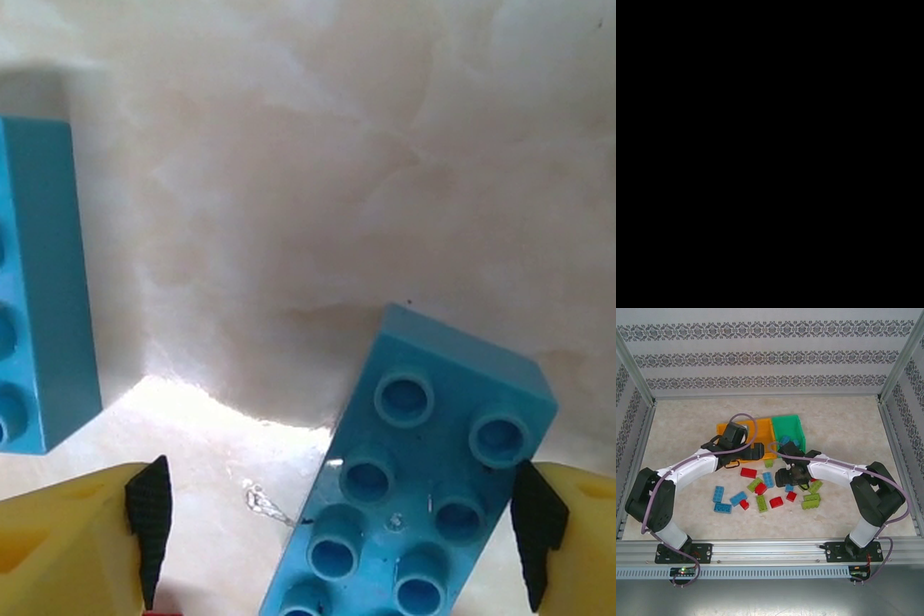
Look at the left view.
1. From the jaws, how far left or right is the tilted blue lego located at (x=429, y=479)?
Close to 1.5 centimeters to the right.
